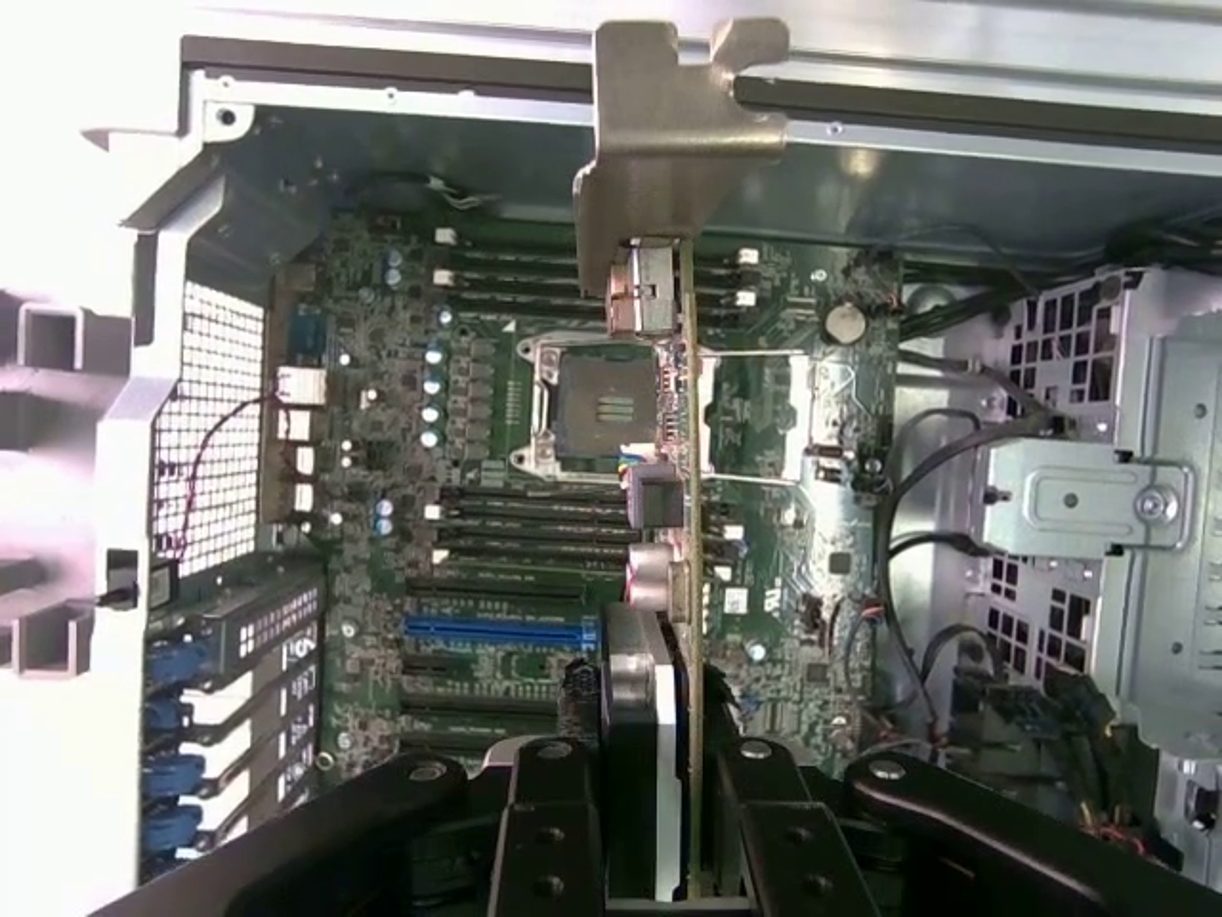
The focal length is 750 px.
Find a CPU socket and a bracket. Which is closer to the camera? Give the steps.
CPU socket: at (596, 383), depth ≈ 37.9 cm
Bracket: at (1066, 497), depth ≈ 30.6 cm
Comparison: 30.6 < 37.9
Closer to the camera: bracket
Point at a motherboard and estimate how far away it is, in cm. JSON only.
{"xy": [482, 419], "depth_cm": 37.9}
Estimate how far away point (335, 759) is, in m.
0.39
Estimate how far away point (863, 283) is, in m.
0.38
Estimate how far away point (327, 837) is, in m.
0.09
